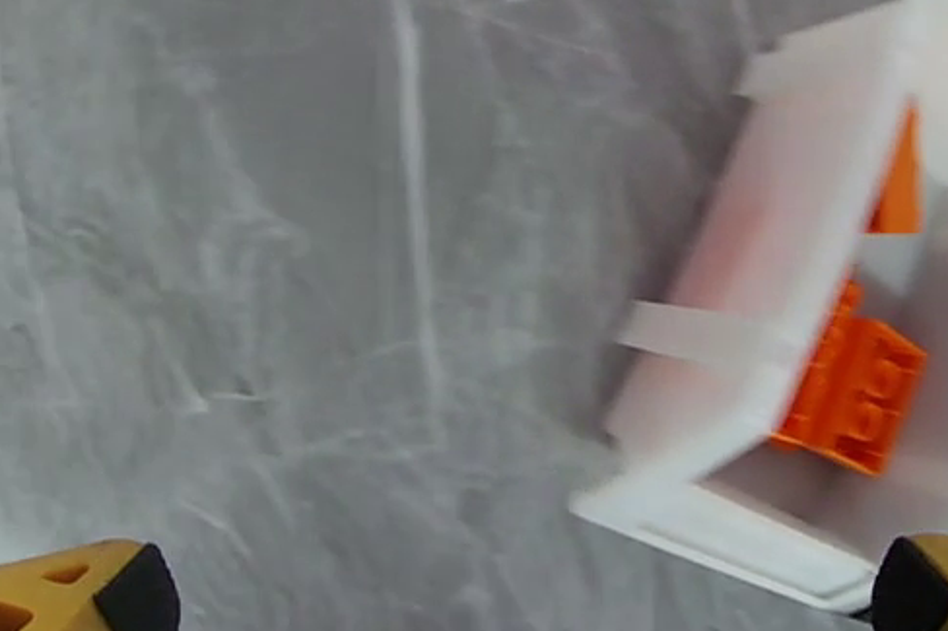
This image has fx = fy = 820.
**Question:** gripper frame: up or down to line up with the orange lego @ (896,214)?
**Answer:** Down

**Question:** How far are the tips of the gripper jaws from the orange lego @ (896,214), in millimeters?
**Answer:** Around 203 mm

